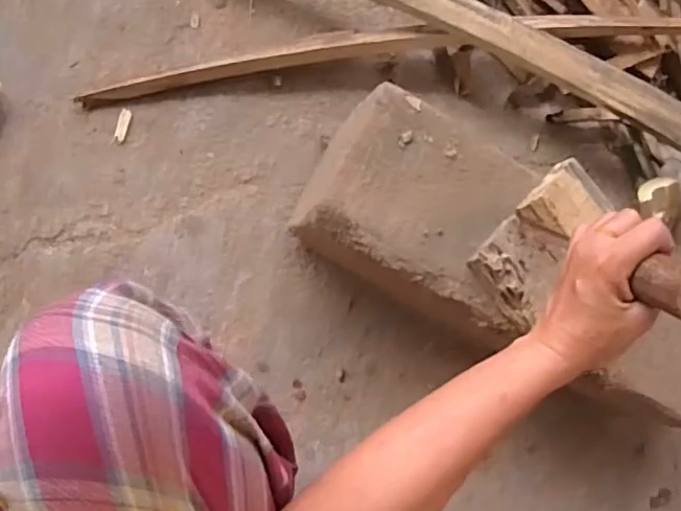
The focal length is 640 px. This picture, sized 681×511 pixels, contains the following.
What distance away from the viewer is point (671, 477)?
758mm

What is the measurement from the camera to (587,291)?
0.393m

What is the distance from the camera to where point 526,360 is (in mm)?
398

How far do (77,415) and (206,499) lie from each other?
0.227ft

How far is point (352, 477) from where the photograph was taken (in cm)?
33.1

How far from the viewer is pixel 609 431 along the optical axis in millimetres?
739

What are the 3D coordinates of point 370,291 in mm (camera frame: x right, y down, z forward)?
(32, 39, 682)

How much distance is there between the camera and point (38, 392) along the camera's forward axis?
0.217 metres

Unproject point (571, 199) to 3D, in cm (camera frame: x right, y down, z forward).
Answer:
(20.6, -5.1, 54.8)

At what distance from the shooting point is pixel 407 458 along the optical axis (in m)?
0.343

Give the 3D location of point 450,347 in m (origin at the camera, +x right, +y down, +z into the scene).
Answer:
(0.126, 0.107, 0.730)

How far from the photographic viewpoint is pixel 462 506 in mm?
684

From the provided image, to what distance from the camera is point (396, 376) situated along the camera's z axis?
68.7cm
